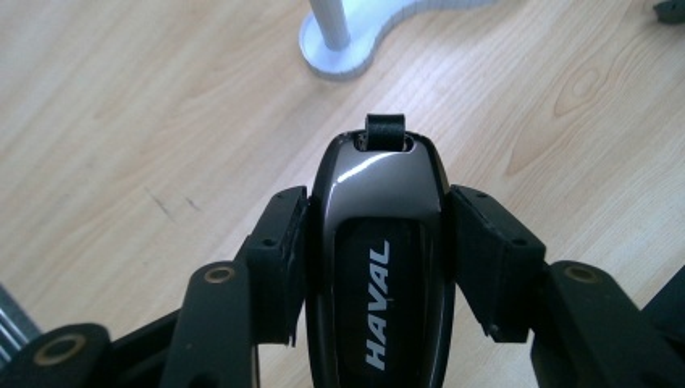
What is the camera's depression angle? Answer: about 82 degrees
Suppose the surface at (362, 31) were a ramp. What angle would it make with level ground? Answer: about 1 degree
